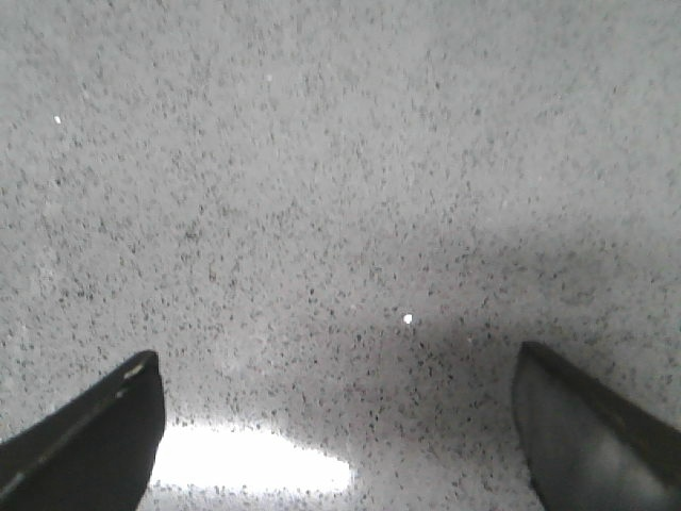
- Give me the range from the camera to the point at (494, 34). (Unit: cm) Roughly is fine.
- That's 30 centimetres.
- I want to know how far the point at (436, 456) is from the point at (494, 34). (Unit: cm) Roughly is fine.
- About 23 centimetres.
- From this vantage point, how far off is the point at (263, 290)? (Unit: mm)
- Roughly 271 millimetres.
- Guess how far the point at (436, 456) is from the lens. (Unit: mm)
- It's about 246 millimetres away.
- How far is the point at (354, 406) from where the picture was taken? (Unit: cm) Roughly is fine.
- The point at (354, 406) sits about 25 centimetres away.
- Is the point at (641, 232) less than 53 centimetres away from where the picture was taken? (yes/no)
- yes
